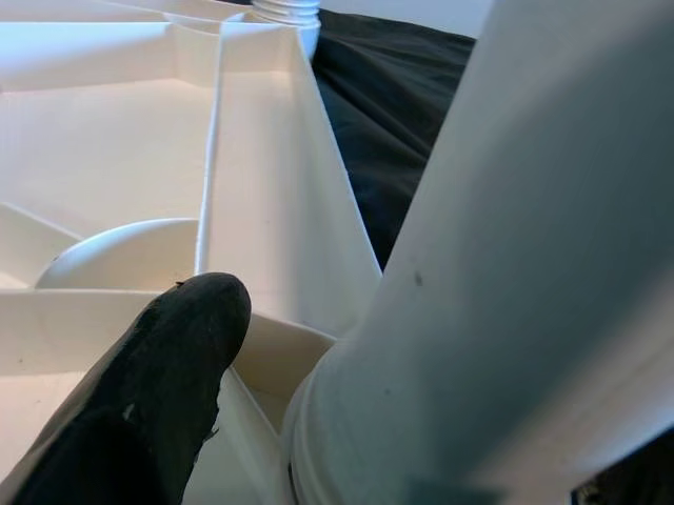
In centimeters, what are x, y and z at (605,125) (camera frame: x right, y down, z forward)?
(3.3, -1.5, 5.2)

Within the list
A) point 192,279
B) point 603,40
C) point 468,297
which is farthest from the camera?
point 192,279

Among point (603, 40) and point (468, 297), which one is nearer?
point (603, 40)

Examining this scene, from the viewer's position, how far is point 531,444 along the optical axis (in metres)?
0.069

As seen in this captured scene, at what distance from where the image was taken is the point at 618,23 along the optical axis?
0.152 feet

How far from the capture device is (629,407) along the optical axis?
0.062 metres

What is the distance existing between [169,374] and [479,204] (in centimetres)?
5.4

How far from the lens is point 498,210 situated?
0.062 m

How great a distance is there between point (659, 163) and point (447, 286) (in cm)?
3.3

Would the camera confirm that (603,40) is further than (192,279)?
No

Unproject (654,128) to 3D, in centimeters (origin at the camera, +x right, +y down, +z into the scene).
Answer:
(3.7, -1.4, 4.9)

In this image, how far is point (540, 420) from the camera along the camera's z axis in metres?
0.067

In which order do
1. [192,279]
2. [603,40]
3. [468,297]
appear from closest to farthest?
[603,40] < [468,297] < [192,279]

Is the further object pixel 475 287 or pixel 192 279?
pixel 192 279

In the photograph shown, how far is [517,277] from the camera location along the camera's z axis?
2.44 inches

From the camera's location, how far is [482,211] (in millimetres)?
64

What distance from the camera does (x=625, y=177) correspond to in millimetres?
53

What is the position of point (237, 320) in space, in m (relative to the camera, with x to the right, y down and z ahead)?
(-0.021, 0.015, 0.090)

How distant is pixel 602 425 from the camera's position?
0.064m

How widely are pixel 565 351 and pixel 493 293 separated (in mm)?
13

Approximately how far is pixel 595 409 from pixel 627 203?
3.1 centimetres

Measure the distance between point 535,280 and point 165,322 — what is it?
0.058m
